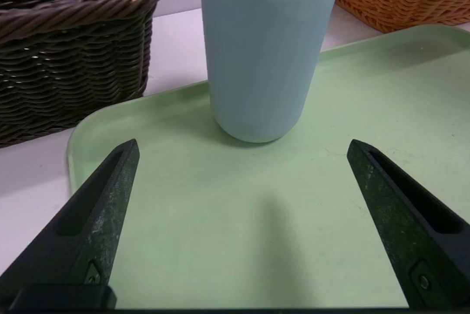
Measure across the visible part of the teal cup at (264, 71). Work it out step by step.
Physical span ≈ 6.4 cm
Endpoints: (207, 71), (313, 71)
Apparent span = 313 - 207 = 106 px
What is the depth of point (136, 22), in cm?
16.6
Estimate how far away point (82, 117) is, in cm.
22.7
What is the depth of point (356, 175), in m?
0.120
